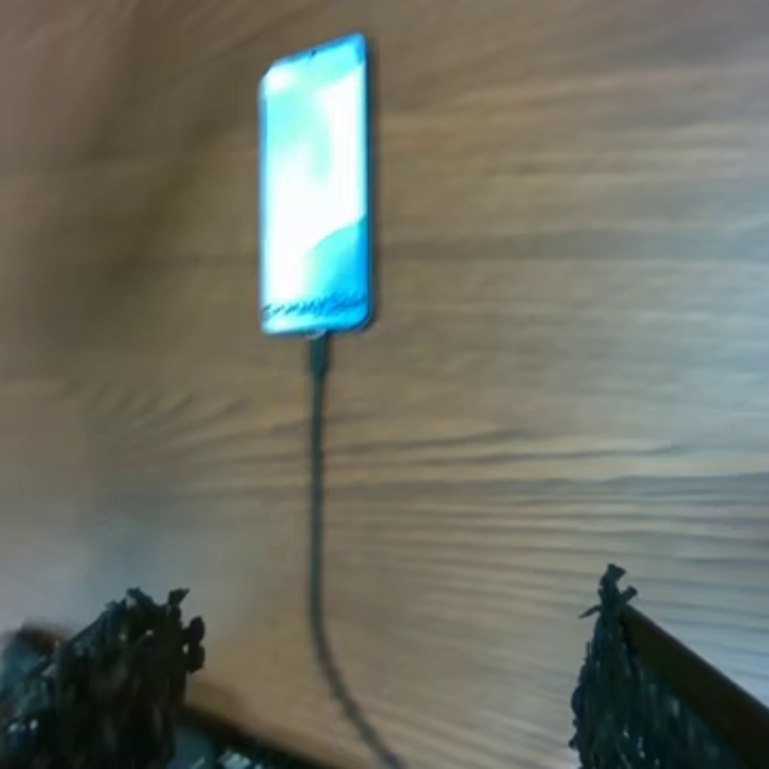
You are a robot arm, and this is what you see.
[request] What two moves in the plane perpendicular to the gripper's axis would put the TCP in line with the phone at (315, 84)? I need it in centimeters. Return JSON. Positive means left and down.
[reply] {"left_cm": 4.4, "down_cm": -6.2}
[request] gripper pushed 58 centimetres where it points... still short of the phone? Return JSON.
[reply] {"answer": false}
